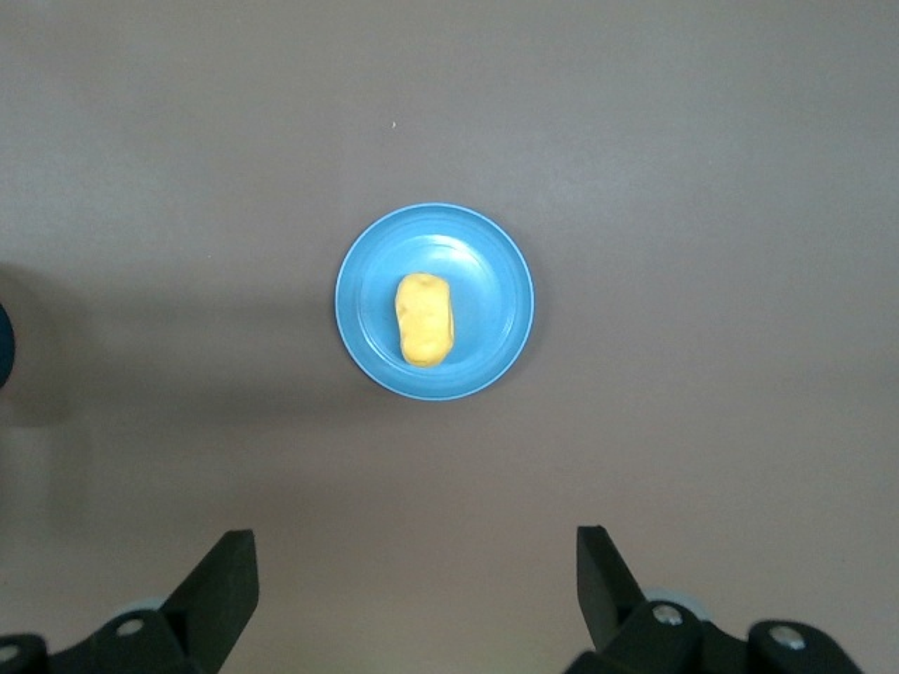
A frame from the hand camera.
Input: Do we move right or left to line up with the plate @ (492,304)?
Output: right
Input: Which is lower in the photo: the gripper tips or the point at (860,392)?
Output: the gripper tips
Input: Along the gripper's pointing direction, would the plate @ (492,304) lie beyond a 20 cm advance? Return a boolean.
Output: true
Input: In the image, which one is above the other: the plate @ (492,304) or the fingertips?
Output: the plate @ (492,304)
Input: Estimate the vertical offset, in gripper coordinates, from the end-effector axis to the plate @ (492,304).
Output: up 5.0 cm
